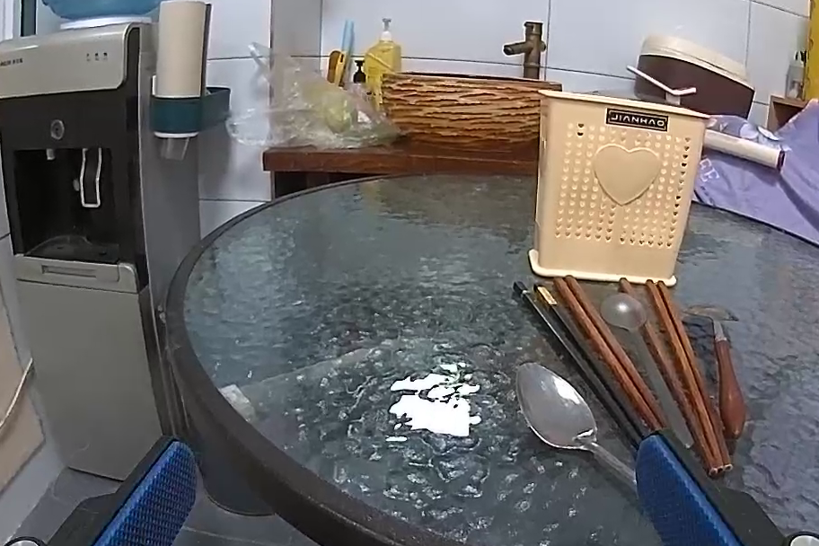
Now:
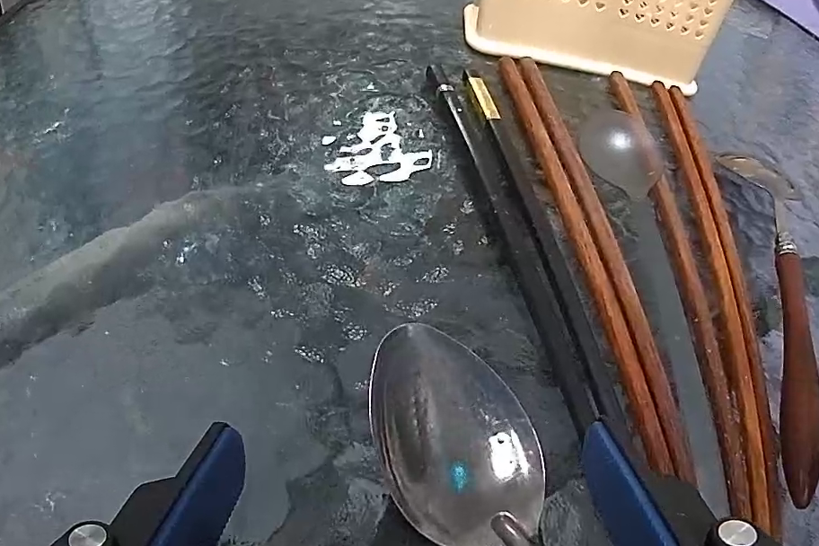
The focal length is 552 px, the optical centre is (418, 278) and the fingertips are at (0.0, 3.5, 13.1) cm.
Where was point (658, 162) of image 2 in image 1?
[645, 315]
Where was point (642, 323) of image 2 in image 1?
[643, 385]
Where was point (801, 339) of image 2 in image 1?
[728, 372]
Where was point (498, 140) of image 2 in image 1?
[557, 314]
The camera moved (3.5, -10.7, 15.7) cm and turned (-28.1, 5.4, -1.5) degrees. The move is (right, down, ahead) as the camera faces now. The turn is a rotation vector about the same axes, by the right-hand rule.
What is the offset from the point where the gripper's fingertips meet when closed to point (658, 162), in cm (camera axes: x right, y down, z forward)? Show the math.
Same point in image 1: (645, 315)
Lens distortion: too large to triangulate
Estimated depth ≈ 20.4 cm
Right of the camera ≈ 9.7 cm
Down from the camera ≈ -4.7 cm
Offset = (right, down, depth) - fingertips = (9.7, -4.7, 20.4) - (0.0, 3.5, 13.1) = (9.7, -8.2, 7.3) cm
If I closed now, would that point be between the fingertips? no
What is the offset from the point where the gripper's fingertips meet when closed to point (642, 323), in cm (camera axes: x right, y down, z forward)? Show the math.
Same point in image 1: (643, 385)
Lens distortion: significant, but it mostly cancels in the depth
With the camera's turn undone = (643, 385) rotated by (28.1, -5.4, 1.5) degrees = (589, 114)
Parallax in y = 114 - 323 = -209 px
Pixels from centre = 114 - 278 = -164 px
Depth = (focal length · move down - pixels from centre · move ahead) / parallax = (552 · (-10.7) - (-164) · 15.7) / (-209) = (-5906.4 - (-2574.8)) / (-209) = -3331.6 / (-209) = 15.9 cm
Right of the camera ≈ 6.9 cm
Down from the camera ≈ 1.4 cm
Offset = (right, down, depth) - fingertips = (6.9, 1.4, 15.9) - (0.0, 3.5, 13.1) = (6.9, -2.1, 2.8) cm
If I closed now, would that point be between the fingertips? no
